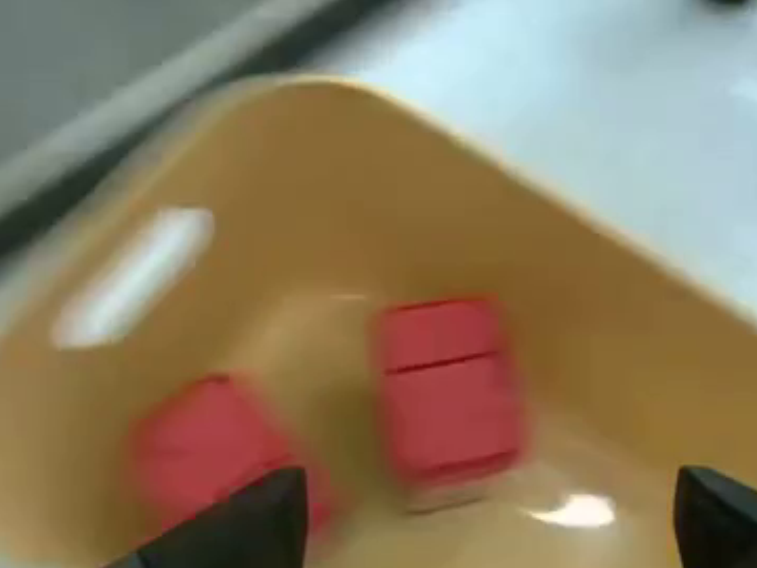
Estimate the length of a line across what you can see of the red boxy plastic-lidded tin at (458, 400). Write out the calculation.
True size ≈ 4.7 cm
Opposite edges: (381, 412), (518, 391)
Size in the image = √((518 − 381)² + (412 − 391)²) = 139 px
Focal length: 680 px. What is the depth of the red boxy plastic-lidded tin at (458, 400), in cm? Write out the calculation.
Depth = focal length × true size / size in the image = 680 × 4.7 / 139 = 23.0 cm
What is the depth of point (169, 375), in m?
0.273
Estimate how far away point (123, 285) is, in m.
0.231
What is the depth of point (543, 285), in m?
0.258
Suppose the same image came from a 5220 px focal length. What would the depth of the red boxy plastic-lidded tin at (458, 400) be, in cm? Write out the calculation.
Depth = focal length × true size / size in the image = 5220 × 4.7 / 139 = 176.5 cm
